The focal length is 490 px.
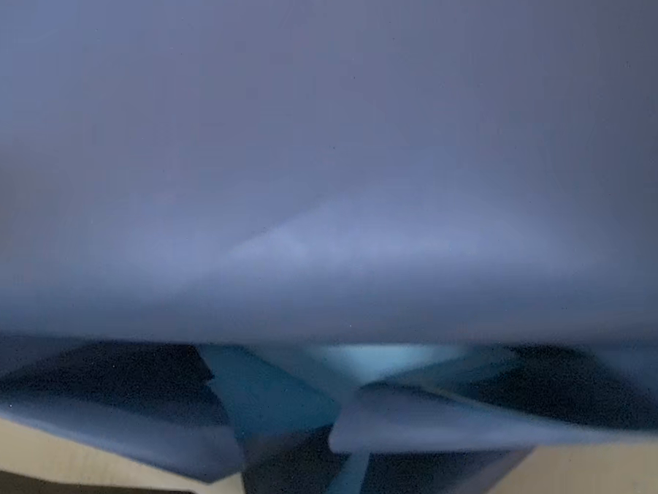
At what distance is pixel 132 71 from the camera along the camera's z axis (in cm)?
7.2

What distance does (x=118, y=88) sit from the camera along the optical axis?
0.239ft

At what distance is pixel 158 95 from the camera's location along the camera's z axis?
69 mm

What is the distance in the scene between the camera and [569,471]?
0.328ft

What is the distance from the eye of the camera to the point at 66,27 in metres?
0.079

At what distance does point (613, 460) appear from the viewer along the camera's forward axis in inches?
3.79
